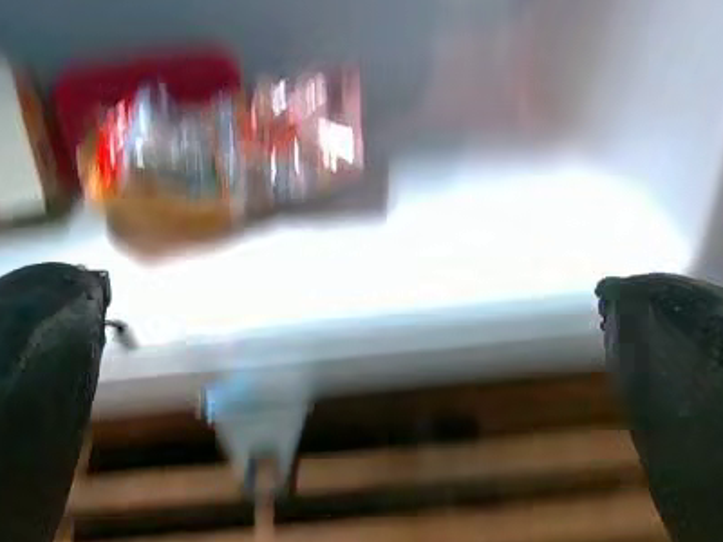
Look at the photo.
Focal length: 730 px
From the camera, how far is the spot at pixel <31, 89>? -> Roughly 31.7 centimeters.
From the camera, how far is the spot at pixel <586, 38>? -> Roughly 35.0 centimeters.
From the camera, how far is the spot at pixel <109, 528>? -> Roughly 26.5 centimeters.
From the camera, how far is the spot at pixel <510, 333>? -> Roughly 28.9 centimeters.
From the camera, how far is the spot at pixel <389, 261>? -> Roughly 31.0 centimeters.
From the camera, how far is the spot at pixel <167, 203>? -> Roughly 29.6 centimeters.
